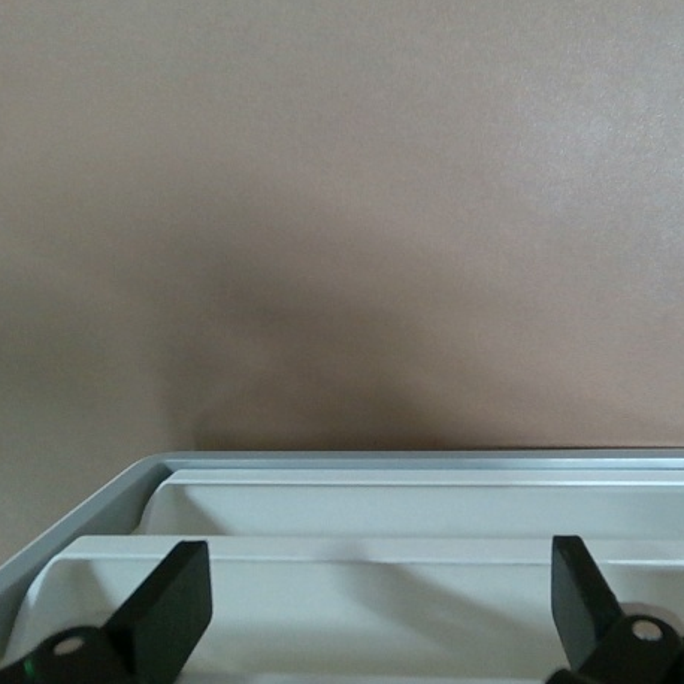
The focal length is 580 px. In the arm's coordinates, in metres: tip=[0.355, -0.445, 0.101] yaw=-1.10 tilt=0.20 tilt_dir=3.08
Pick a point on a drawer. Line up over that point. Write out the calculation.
Drawer: pixel (448, 574)
Where the gripper would land: (422, 407)
Offset right in the image ≈ 0.018 m
Offset up in the image ≈ -0.016 m
Image right, in the arm's axes = (cos(yaw), sin(yaw)) = (cos(-1.10), sin(-1.10)) = (0.454, -0.891)
Image up, in the arm's axes = (-sin(yaw), cos(yaw)) = (0.891, 0.454)
Move = offset right × image right + offset up × image up = 0.018 × (0.454, -0.891) + (-0.016) × (0.891, 0.454) = (-0.006, -0.023) m
Target = tip + move = (0.355, -0.445) + (-0.006, -0.023) = (0.349, -0.468) m
Distance to move = √((-0.006)² + (-0.023)²) = 0.024 m
Lined up to begin with (within 0.02 m)? 0.024 ≥ 0.02, so no
